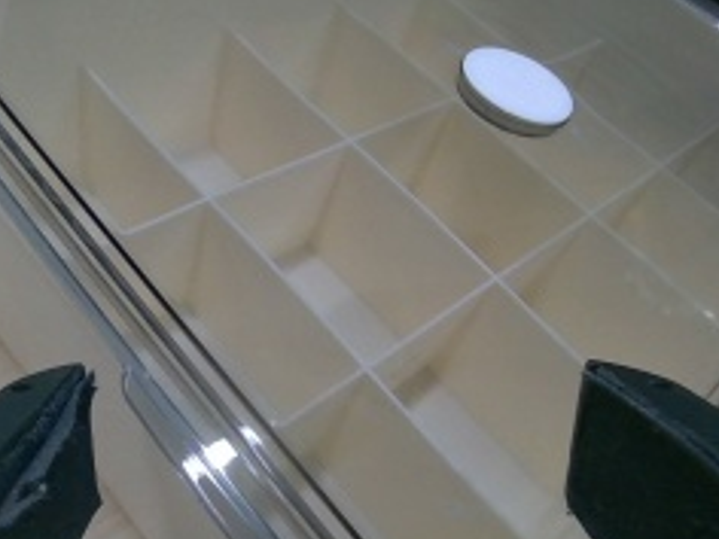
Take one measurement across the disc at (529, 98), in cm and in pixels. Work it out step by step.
Physical span: about 3.4 cm
Opposite edges: (461, 71), (568, 114)
Span in pixels = sqrt((568 - 461)^2 + (114 - 71)^2) = 115 px
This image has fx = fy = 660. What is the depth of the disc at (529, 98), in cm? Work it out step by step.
Distance from the camera = focal length * physical span / span in pixels = 660 * 3.4 / 115 = 19.5 cm
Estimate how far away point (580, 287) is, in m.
0.23
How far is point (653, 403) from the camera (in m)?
0.08
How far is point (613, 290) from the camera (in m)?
0.23
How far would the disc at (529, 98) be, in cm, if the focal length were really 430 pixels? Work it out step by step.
Distance from the camera = focal length * physical span / span in pixels = 430 * 3.4 / 115 = 12.7 cm
